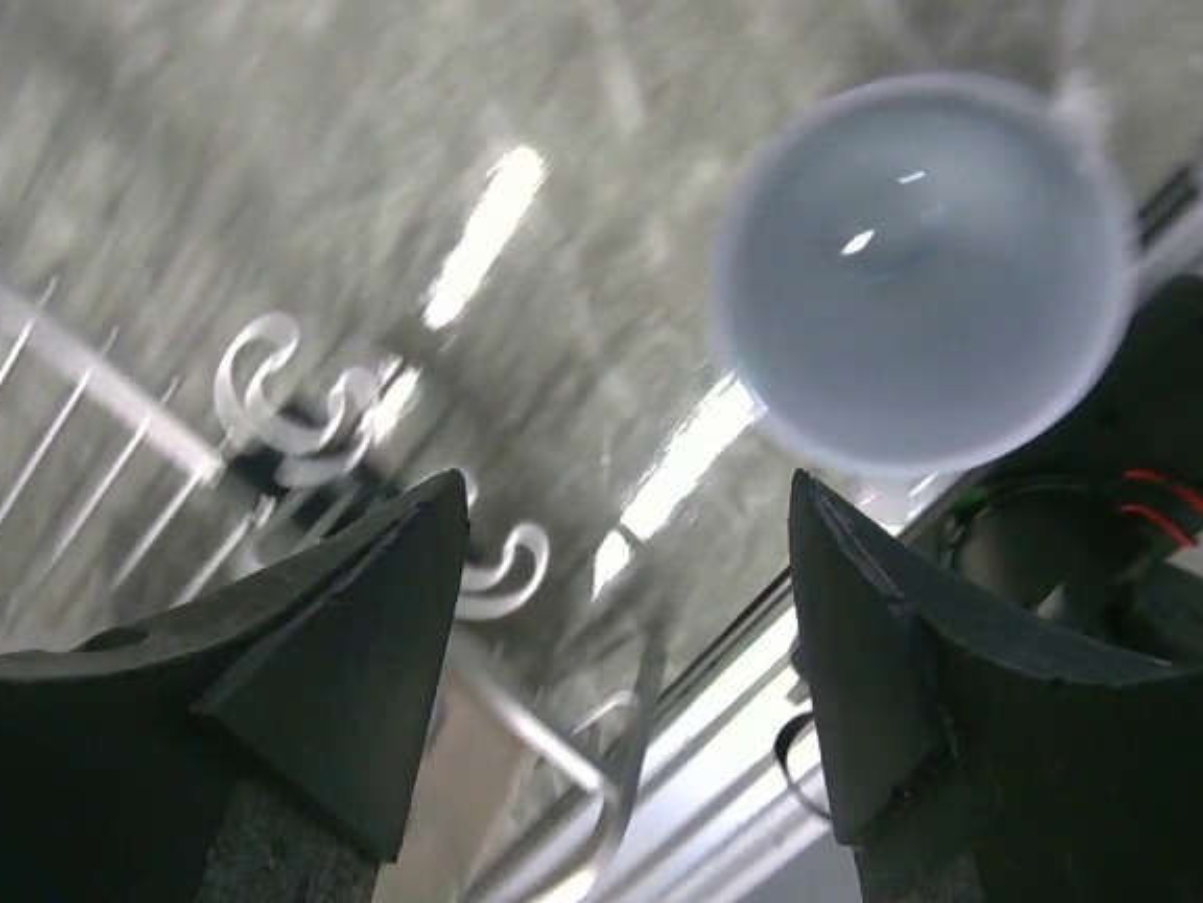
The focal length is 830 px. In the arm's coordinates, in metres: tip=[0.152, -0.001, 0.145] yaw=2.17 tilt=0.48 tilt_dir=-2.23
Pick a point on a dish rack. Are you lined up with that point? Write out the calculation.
Dish rack: at (287, 475)
Going straight down, the gripper lands at: (709, 284)
Offset right in the picture ≈ -0.124 m
Offset up in the picture ≈ -0.046 m
Picture right, in the arm's axes = (cos(yaw), sin(yaw)) = (cos(2.17), sin(2.17)) = (-0.564, 0.826)
Picture up, in the arm's axes = (-sin(yaw), cos(yaw)) = (-0.826, -0.564)
Move = offset right · picture right + offset up · picture up = -0.124 · (-0.564, 0.826) + (-0.046) · (-0.826, -0.564) = (0.108, -0.076) m
New position = tip + move = (0.152, -0.001) + (0.108, -0.076) = (0.260, -0.077) m
Distance to move = √(0.108² + (-0.076)²) = 0.132 m
Lined up (within 0.02 m)? 0.132 ≥ 0.02, so no
